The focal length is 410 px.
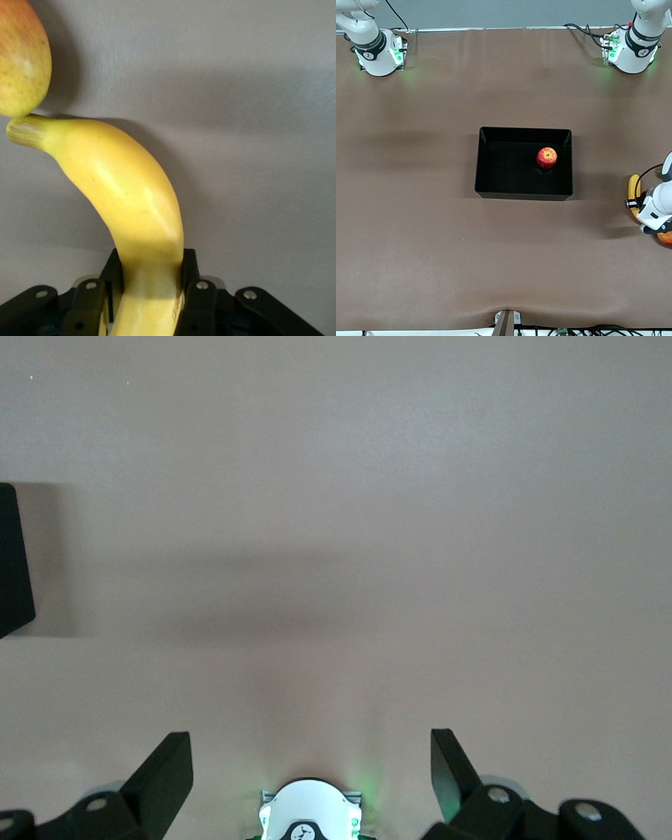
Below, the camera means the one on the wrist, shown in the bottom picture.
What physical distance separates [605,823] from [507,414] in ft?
1.945

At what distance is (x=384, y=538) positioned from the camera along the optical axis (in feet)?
2.032

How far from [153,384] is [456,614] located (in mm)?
565

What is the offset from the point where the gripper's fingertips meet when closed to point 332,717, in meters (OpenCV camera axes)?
(0.000, 0.161, 0.536)

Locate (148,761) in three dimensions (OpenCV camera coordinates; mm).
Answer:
(-60, 54, 127)

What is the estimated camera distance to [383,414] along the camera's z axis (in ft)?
1.886

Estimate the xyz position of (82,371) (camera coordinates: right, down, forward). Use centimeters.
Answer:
(-36.2, -31.0, 57.1)

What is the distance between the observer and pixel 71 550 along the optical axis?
638mm

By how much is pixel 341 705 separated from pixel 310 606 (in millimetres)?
182

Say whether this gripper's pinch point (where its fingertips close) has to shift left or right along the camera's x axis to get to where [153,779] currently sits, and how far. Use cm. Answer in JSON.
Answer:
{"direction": "left", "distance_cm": 4.4}

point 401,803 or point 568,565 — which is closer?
point 568,565

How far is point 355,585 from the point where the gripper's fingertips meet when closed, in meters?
0.482

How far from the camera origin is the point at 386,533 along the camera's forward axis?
2.027ft

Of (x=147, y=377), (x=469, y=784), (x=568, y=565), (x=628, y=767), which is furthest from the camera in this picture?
(x=628, y=767)

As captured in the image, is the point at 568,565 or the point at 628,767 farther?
the point at 628,767

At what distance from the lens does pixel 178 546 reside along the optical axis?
2.073ft

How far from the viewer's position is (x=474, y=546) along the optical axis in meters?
0.619

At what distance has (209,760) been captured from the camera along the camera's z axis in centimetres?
72.9

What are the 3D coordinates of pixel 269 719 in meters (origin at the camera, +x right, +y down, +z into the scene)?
(-0.120, 0.226, 0.704)

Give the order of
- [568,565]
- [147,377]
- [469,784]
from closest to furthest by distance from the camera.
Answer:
[469,784], [147,377], [568,565]

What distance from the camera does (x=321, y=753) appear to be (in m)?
0.718

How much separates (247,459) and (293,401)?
10.6 centimetres

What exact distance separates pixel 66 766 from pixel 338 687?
0.530 metres

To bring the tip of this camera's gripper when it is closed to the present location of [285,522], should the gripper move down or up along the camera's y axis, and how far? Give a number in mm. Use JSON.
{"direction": "up", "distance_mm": 162}

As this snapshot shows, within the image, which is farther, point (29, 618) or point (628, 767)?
point (628, 767)

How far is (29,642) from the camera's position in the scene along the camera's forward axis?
0.679 meters

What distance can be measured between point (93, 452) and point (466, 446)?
54.7cm
